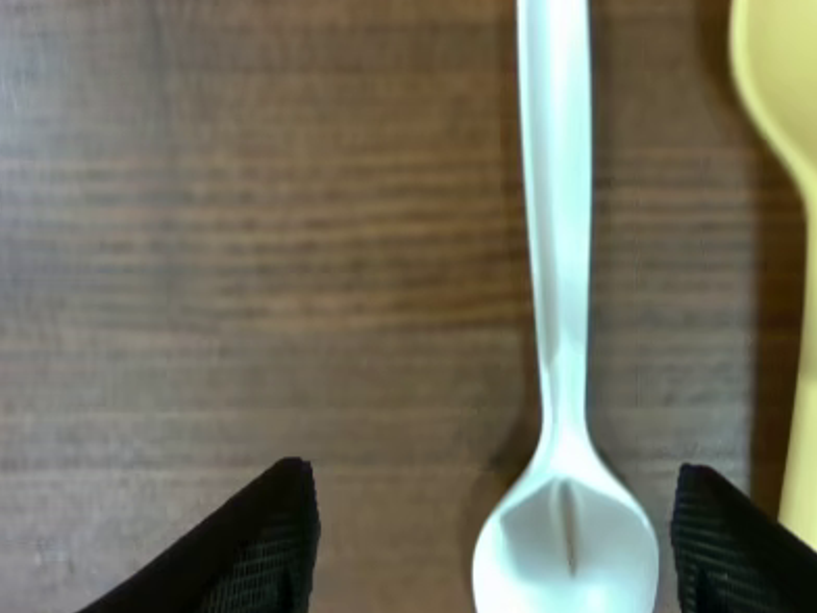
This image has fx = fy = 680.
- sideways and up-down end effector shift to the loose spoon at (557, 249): right 1.1 centimeters / up 2.2 centimeters
